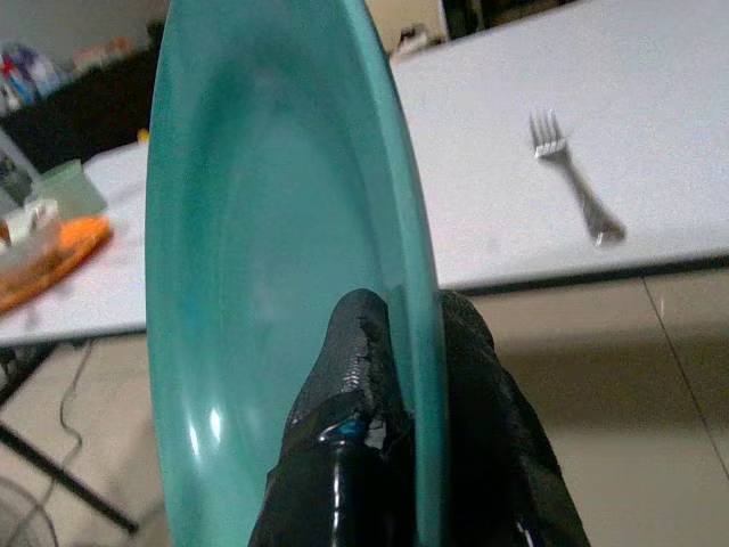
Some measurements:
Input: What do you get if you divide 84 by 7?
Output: Dividing 84 by 7 gives 12.
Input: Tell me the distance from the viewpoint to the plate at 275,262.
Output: ~15.2cm.
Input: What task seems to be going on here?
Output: Moving tableware at a table
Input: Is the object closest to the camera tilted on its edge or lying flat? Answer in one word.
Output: Tilted
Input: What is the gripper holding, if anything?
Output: The gripper is holding a teal plate by its rim.
